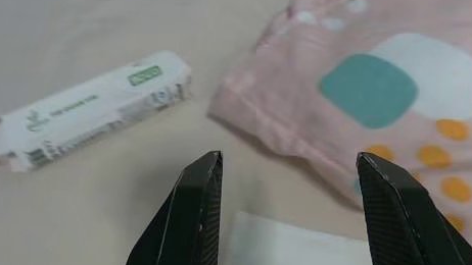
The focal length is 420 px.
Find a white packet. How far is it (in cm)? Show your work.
Pixel: (83, 123)
Edges: (73, 87), (94, 138)
Size in pixels = sqrt((94 - 73)^2 + (138 - 87)^2) = 55 px
Real size: about 4.3 cm
Depth = focal length * real size / size in pixels = 420 * 4.3 / 55 = 32.8 cm
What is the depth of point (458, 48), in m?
0.26
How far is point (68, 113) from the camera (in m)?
0.30
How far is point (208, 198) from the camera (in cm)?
8.9
